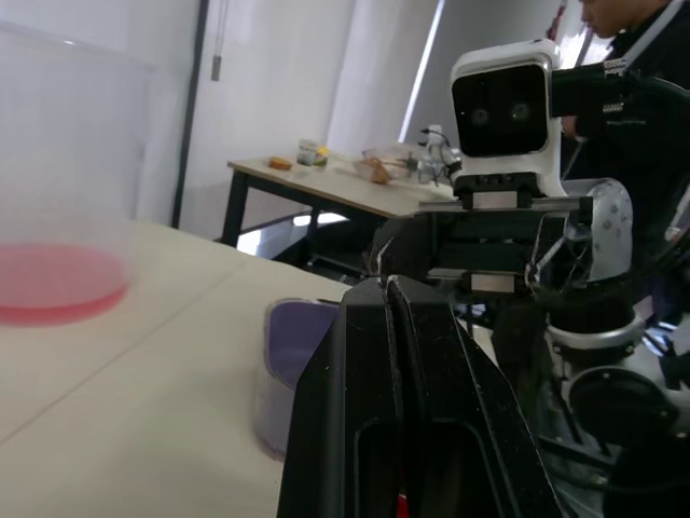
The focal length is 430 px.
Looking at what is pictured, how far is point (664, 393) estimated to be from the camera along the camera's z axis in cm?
28.9

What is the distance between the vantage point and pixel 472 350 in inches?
2.62

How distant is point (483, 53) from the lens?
185 millimetres

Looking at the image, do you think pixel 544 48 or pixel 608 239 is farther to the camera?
pixel 608 239

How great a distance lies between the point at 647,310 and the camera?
0.952 ft

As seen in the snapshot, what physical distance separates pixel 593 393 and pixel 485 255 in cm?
18.7

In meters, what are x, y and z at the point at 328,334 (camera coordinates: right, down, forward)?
(-0.003, 0.013, 0.073)

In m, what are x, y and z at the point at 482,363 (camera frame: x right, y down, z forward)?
(0.021, 0.016, 0.065)

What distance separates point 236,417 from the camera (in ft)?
1.17

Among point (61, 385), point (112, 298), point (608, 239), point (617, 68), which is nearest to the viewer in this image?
point (617, 68)

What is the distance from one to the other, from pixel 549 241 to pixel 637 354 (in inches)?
7.45

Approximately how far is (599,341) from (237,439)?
0.28m

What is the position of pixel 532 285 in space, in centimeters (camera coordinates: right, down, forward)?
(7.1, 1.0, 16.2)

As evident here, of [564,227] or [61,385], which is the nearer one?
[564,227]

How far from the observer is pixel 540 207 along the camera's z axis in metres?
0.19

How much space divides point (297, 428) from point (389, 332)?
2.1 cm

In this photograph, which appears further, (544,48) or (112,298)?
(112,298)

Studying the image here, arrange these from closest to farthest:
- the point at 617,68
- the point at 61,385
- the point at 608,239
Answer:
the point at 617,68 → the point at 608,239 → the point at 61,385

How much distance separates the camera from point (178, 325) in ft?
1.53

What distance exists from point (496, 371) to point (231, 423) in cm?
32.9

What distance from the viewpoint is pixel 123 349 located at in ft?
1.33

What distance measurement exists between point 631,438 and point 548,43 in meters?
0.27

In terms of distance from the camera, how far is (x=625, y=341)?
28.8 centimetres
